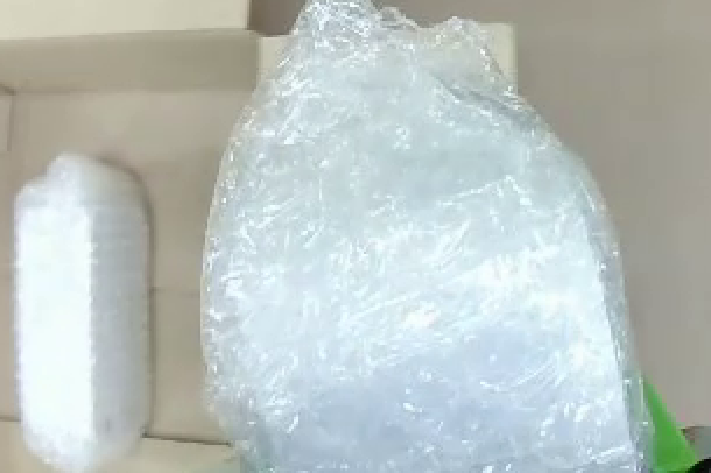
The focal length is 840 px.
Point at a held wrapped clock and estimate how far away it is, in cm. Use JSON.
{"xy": [418, 329], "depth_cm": 9.5}
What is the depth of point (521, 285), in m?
0.095
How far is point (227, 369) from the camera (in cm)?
9.9
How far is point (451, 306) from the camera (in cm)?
9.5
